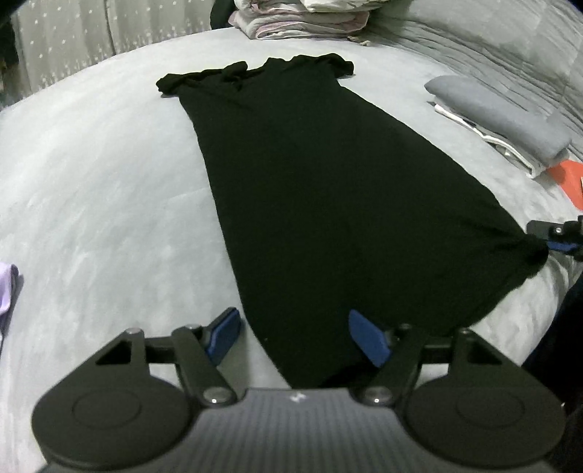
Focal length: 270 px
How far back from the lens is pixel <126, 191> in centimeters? 22.2 cm
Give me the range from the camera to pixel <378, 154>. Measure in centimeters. 26.2 cm
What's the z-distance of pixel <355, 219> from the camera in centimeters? 20.4 cm
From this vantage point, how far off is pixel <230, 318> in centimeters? 12.7 cm
